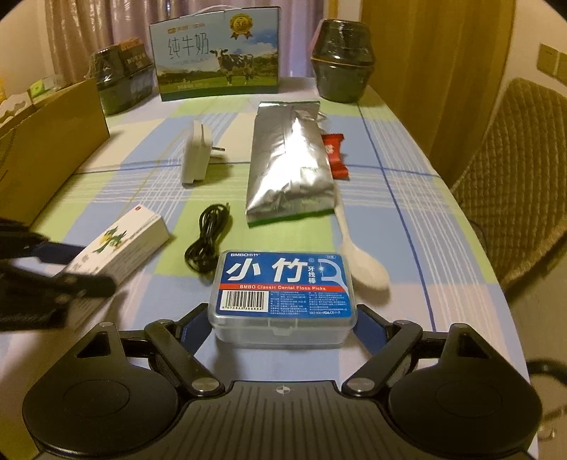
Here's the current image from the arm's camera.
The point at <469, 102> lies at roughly 0.59 m from the camera.
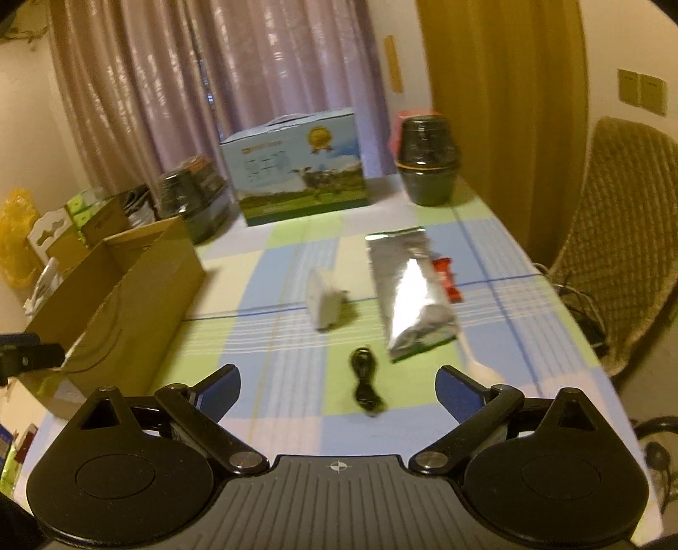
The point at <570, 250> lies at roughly 0.76 m from the camera.
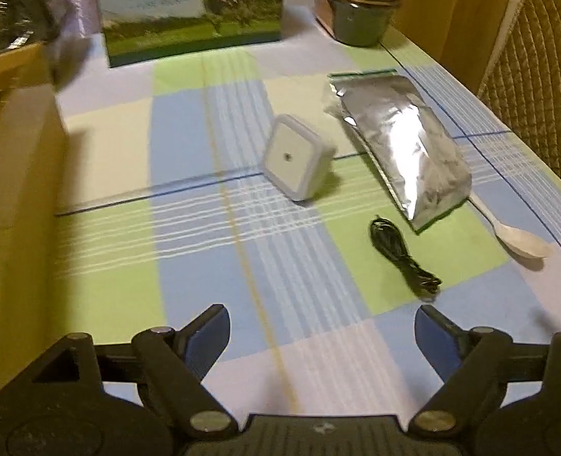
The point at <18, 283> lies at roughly 0.22 m from the camera.
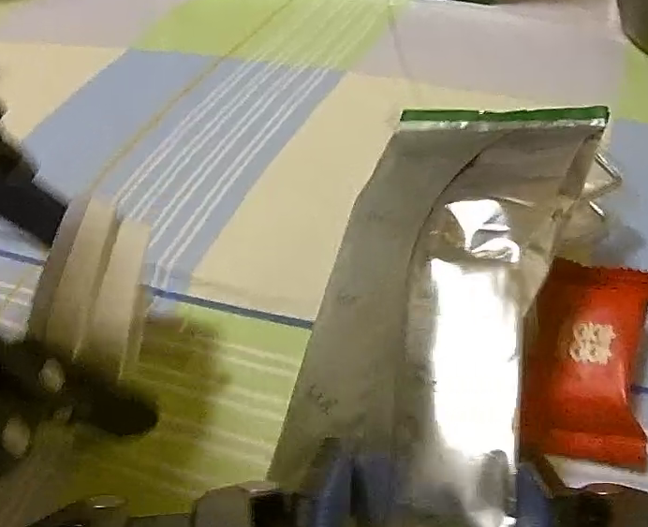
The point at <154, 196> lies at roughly 0.31 m from the camera.
